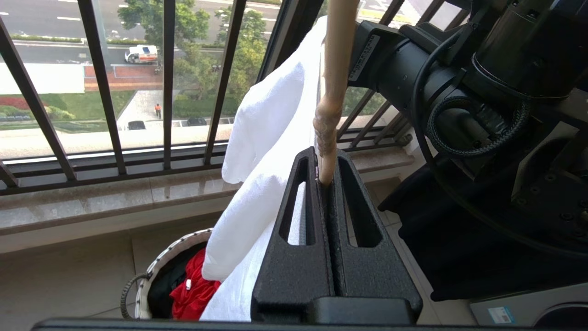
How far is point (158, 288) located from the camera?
2.365ft

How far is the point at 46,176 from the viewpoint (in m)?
0.692

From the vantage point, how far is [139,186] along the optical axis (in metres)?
0.805

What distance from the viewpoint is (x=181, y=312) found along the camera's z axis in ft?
2.420

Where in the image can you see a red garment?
(195, 289)

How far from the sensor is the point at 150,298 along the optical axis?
0.707 m

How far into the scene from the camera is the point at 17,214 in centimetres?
68.6

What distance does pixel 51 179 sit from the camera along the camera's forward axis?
0.689 metres

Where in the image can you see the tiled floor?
(69, 276)

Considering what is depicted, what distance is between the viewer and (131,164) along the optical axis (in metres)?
0.778
